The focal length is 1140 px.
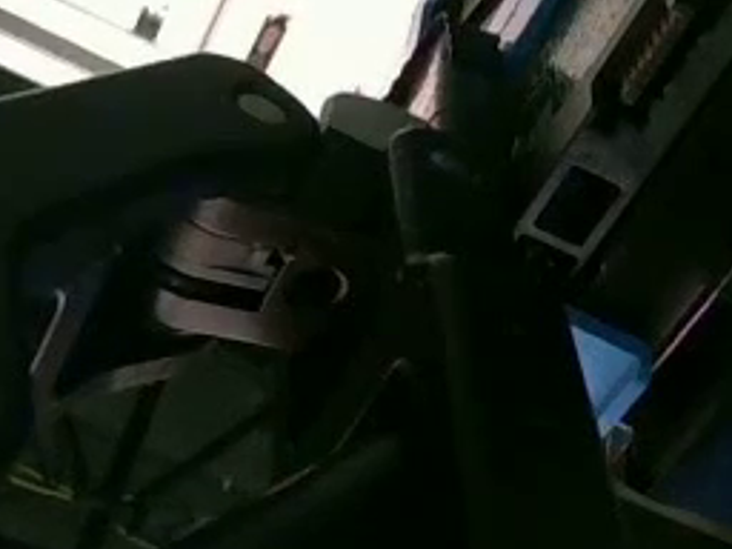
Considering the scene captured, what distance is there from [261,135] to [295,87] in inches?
12.70

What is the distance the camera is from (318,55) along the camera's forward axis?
41.6 centimetres

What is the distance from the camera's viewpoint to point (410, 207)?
105 millimetres

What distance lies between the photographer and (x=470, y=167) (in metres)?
0.117

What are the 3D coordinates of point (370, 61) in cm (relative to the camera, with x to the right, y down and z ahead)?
(0.2, -7.8, 41.4)

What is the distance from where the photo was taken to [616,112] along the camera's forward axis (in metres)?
0.108

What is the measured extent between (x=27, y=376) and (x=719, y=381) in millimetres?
74

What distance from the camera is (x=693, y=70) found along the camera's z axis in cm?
10.2

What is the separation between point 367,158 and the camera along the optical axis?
117mm

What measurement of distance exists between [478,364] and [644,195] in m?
0.032

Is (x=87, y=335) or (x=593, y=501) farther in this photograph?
(x=87, y=335)

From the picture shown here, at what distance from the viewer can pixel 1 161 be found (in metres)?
0.090

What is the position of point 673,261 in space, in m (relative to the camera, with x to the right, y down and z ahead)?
(0.031, -0.001, 0.112)

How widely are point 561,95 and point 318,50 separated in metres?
0.306

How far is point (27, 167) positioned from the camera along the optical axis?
0.091m

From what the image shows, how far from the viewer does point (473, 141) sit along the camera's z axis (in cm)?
12.4

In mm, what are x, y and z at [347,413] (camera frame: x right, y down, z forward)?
(-1, 12, 104)
